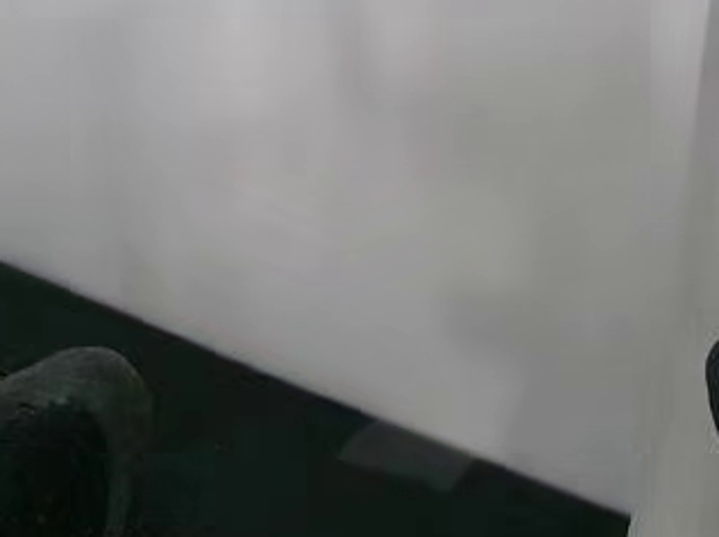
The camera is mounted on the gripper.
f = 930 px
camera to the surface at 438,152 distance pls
15.5 in
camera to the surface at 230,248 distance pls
18.9 in
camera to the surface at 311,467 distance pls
15.7 in
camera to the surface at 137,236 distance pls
20.2 in
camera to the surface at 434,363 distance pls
17.5 in
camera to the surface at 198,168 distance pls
18.4 in
